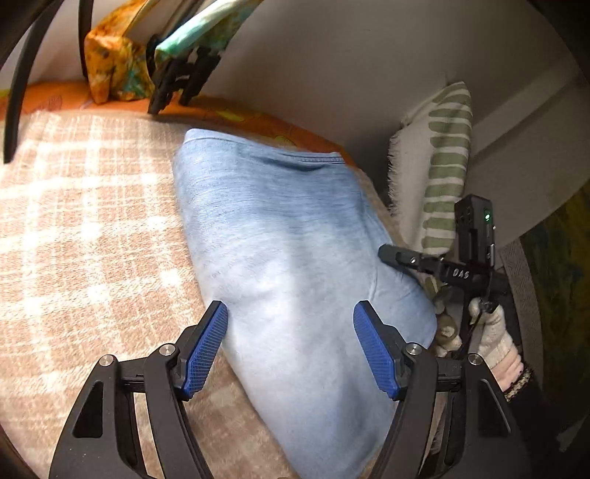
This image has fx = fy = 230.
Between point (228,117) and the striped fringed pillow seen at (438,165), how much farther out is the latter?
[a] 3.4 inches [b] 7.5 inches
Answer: b
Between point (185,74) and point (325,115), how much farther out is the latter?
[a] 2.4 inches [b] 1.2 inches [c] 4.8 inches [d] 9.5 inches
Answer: d
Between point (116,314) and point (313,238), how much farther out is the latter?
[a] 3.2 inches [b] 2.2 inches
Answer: a
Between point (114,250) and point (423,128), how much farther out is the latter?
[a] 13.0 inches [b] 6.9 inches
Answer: a
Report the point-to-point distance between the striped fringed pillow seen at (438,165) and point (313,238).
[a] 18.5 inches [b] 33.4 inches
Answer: a
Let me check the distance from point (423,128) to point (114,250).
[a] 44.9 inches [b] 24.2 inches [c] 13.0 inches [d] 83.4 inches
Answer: b
